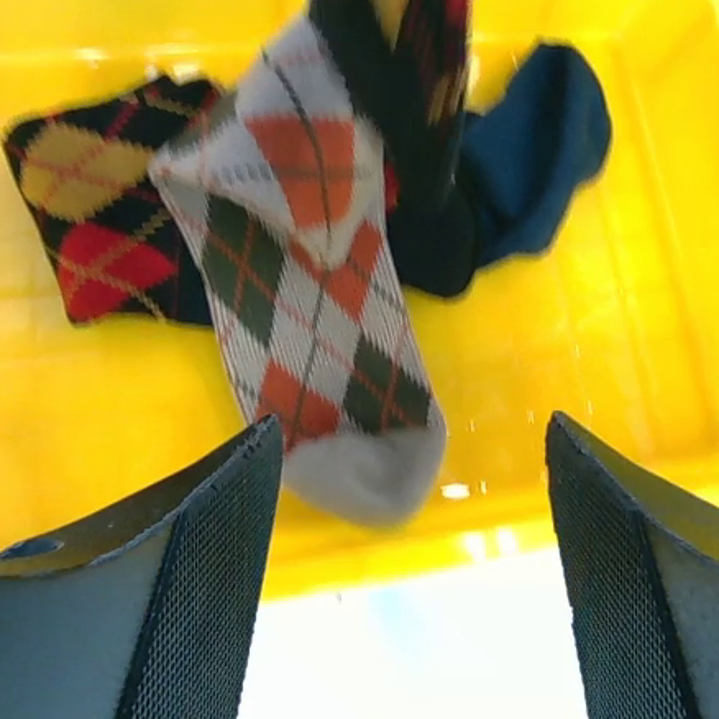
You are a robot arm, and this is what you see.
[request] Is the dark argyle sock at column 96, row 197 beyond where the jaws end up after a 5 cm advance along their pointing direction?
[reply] Yes
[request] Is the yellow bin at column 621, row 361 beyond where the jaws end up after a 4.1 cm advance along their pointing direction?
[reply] Yes
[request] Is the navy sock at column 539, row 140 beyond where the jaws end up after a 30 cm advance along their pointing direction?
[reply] No
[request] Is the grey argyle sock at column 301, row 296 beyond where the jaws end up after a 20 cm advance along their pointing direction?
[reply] No
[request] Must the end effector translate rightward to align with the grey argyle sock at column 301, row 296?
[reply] No
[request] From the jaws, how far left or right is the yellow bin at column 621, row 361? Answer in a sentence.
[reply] With respect to the gripper tips, the lateral displacement of the yellow bin at column 621, row 361 is 3.6 in to the right.
